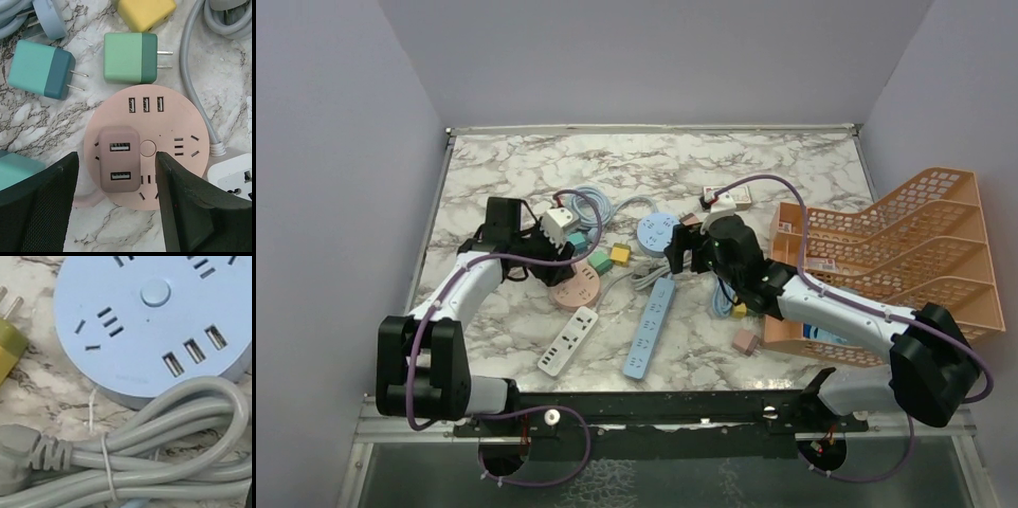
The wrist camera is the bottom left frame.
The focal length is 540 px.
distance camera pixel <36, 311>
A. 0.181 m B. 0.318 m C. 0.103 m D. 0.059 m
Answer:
B.
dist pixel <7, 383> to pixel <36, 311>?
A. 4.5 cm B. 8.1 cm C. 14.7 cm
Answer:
A.
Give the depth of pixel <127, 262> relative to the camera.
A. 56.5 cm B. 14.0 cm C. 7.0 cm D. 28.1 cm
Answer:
D.
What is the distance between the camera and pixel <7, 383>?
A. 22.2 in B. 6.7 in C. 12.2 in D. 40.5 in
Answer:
C.
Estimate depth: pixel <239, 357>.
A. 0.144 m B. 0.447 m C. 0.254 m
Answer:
C.
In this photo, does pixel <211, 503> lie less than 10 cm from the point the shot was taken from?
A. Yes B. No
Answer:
B.
